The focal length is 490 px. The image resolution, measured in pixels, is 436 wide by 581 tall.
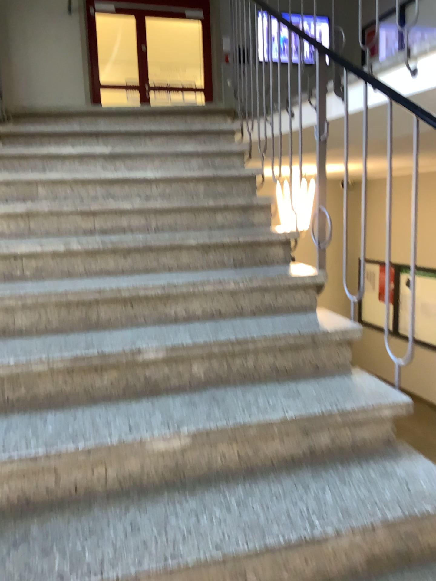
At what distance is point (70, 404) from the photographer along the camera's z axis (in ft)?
5.17

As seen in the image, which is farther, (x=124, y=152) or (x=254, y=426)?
(x=124, y=152)

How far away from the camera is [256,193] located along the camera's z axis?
2607 mm

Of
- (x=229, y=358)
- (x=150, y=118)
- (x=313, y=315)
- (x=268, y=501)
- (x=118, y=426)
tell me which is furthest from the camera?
(x=150, y=118)

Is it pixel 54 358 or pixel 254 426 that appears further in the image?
pixel 54 358

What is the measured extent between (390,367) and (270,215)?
1.04 metres

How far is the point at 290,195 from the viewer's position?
2.33m

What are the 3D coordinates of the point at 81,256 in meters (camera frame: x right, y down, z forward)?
(-0.60, -0.12, 2.17)

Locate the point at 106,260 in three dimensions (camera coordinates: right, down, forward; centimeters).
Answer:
(-50, -10, 219)

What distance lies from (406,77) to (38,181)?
78.6 inches

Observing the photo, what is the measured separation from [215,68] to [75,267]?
2405mm

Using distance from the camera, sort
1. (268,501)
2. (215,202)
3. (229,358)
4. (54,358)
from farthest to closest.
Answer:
(215,202), (229,358), (54,358), (268,501)

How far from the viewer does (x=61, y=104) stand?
11.5 feet

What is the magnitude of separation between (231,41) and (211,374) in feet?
9.34

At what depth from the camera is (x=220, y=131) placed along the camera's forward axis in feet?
10.7

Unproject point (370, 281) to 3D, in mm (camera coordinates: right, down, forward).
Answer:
(553, -10, 1756)

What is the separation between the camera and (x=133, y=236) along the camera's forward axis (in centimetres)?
220

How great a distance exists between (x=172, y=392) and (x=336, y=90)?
2114 mm

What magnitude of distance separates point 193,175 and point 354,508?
204 cm

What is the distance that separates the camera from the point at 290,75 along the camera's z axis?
3.14m

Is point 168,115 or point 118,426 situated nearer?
point 118,426

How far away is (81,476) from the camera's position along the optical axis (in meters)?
1.36

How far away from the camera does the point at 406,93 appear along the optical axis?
2441mm
